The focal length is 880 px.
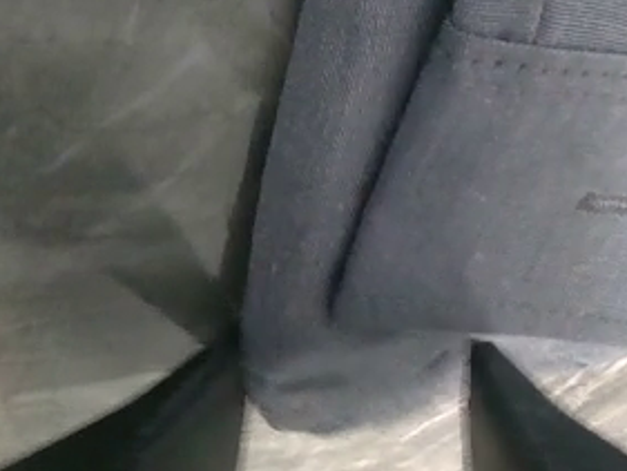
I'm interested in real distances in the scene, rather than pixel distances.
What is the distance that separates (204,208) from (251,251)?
0.013 meters

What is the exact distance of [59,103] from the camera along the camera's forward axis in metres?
0.099

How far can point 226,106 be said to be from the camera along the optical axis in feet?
0.351

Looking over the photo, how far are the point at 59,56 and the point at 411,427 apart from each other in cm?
13.9

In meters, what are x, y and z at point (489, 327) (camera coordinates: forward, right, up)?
(0.136, 0.028, -0.014)

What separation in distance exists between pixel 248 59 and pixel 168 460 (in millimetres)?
46

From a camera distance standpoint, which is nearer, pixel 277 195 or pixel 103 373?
pixel 277 195

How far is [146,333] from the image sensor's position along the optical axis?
13.9cm

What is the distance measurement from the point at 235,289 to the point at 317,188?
0.098 ft

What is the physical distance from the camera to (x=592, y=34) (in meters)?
0.103

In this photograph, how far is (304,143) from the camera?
0.362 feet

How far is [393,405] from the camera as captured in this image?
155 millimetres

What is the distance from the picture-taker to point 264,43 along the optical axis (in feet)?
0.332

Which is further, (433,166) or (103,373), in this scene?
(103,373)

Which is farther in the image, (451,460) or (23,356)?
(451,460)

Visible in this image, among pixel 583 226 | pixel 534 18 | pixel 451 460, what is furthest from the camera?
pixel 451 460

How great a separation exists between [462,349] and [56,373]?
0.213ft

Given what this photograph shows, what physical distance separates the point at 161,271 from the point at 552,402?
5.8cm

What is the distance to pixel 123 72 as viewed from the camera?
9.8cm

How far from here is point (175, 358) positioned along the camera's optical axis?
5.84 inches

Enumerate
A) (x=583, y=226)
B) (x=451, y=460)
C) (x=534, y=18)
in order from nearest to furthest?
(x=534, y=18) → (x=583, y=226) → (x=451, y=460)

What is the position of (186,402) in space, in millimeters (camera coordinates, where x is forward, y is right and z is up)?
(109, -16, -21)

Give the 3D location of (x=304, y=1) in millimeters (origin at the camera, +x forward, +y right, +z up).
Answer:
(98, -1, 26)
